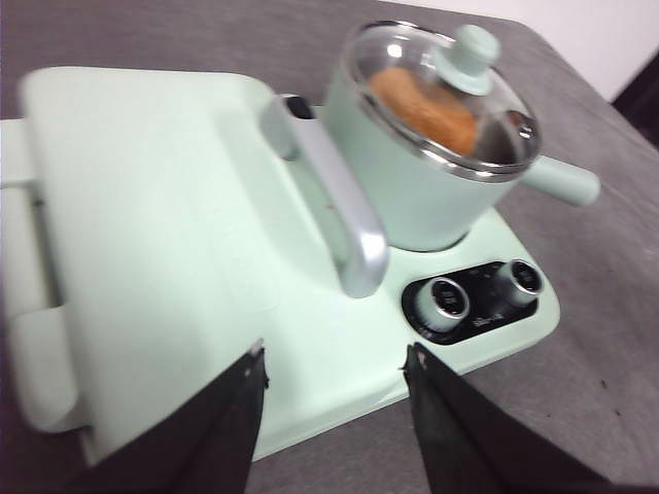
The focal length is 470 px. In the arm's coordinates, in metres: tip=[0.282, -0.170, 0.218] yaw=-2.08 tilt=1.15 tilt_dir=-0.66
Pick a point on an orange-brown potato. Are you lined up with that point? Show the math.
Orange-brown potato: pixel (424, 106)
Going straight down, the gripper lands at: (256, 484)
Gap right in the image ≈ 0.077 m
Gap up in the image ≈ 0.239 m
Image right, in the arm's axes = (cos(yaw), sin(yaw)) = (cos(-2.08), sin(-2.08)) = (-0.487, -0.873)
Image up, in the arm's axes = (-sin(yaw), cos(yaw)) = (0.873, -0.487)
Move = gap right × image right + gap up × image up = 0.077 × (-0.487, -0.873) + 0.239 × (0.873, -0.487) = (0.171, -0.184) m
Target = tip + move = (0.282, -0.170) + (0.171, -0.184) = (0.453, -0.354) m
Length of the move = √(0.171² + (-0.184)²) = 0.251 m
Lined up (within 0.02 m)? 0.251 ≥ 0.02, so no
